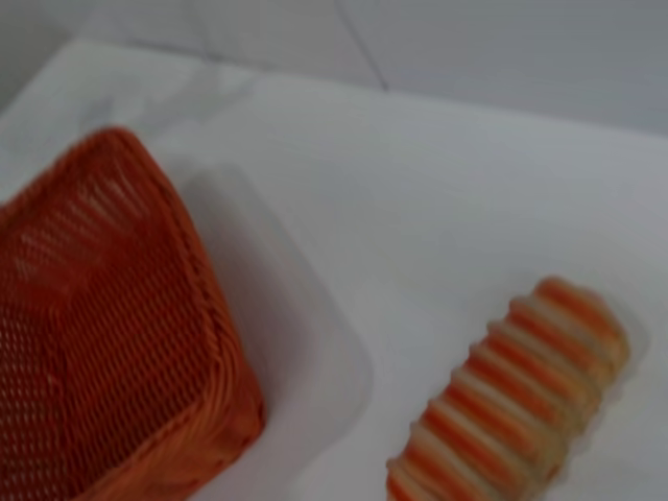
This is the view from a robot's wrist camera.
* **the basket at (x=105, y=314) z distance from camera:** 486 millimetres
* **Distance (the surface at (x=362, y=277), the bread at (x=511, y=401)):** 148 millimetres
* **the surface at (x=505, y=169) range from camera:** 403 millimetres
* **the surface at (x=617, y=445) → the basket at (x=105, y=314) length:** 365 millimetres
